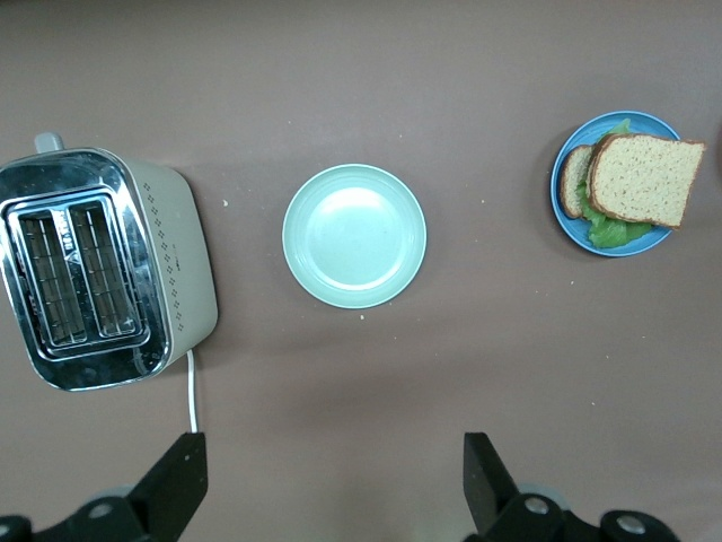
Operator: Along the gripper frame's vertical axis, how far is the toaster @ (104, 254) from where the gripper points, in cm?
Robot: Up by 5.9 centimetres
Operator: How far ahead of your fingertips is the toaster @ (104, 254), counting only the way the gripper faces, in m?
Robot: 0.296 metres
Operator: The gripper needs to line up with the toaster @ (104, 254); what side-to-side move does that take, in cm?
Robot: Left by 26.3 centimetres
